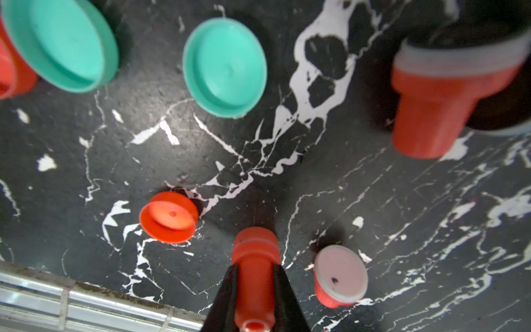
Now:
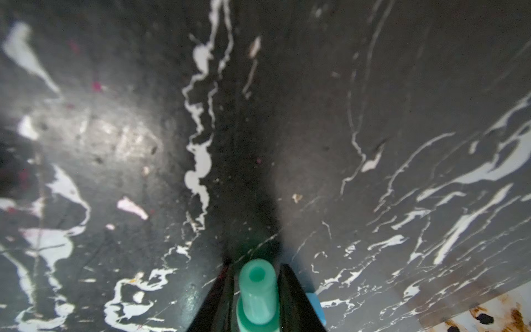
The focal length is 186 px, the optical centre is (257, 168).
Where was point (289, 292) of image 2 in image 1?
on the gripper
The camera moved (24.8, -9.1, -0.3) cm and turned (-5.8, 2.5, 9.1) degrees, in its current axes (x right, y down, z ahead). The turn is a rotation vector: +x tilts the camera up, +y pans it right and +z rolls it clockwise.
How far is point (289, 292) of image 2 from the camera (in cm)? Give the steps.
Same point in image 1: it moves with the camera, so can't triangulate
Depth ≈ 7.6 cm
